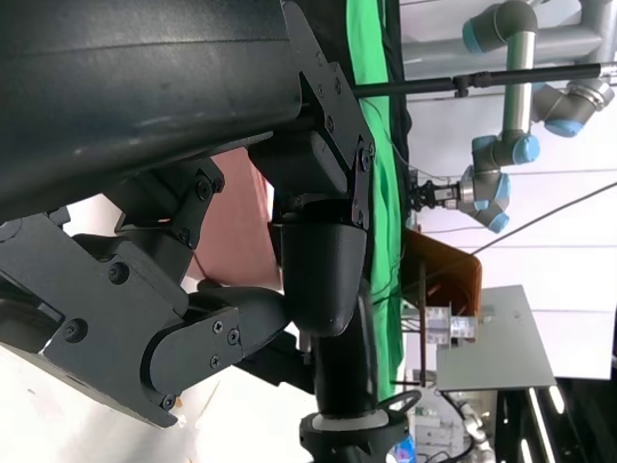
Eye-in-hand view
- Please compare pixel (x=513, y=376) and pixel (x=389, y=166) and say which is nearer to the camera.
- pixel (x=389, y=166)
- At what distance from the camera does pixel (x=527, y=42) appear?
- 1.29 m
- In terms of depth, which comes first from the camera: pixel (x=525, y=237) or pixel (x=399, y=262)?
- pixel (x=399, y=262)
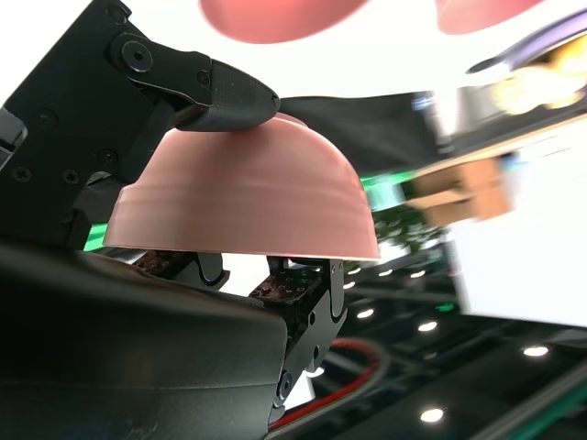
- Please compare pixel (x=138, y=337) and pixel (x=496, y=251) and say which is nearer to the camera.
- pixel (x=138, y=337)
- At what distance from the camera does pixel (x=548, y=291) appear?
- 1.40 m
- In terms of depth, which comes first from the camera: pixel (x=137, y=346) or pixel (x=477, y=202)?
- pixel (x=137, y=346)
